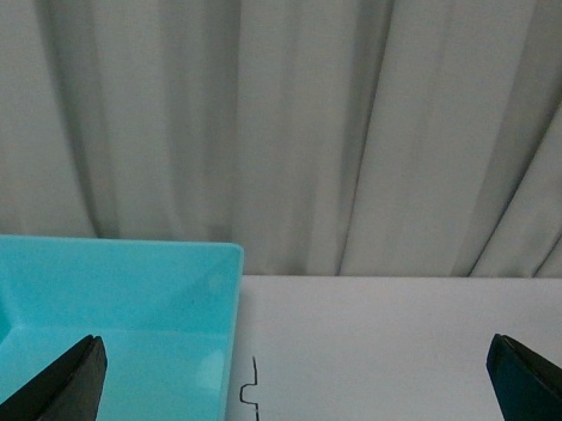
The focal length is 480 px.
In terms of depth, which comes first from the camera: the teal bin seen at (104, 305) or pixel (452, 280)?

the teal bin seen at (104, 305)

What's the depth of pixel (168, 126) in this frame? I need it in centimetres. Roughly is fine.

around 44 centimetres

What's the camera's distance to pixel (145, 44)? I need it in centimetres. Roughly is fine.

around 40 centimetres

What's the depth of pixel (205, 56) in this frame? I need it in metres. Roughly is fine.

around 0.43 metres

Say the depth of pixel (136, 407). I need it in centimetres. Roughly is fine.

around 38 centimetres

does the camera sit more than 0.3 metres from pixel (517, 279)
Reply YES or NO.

YES

